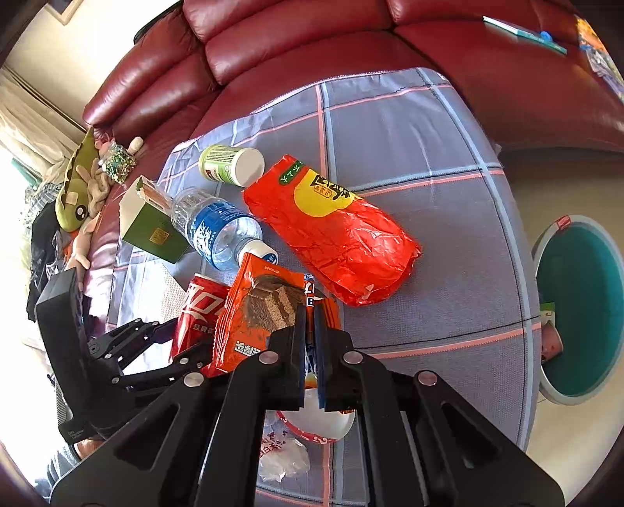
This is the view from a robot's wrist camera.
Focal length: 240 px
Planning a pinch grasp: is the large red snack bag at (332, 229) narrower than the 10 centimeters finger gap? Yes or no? Yes
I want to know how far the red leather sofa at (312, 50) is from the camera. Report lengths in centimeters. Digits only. 55.5
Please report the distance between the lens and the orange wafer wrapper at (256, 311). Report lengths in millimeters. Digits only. 141
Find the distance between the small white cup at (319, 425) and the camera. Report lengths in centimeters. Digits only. 14.6
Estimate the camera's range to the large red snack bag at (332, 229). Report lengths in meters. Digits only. 0.216
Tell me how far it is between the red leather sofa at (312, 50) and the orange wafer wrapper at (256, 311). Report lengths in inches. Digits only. 30.9
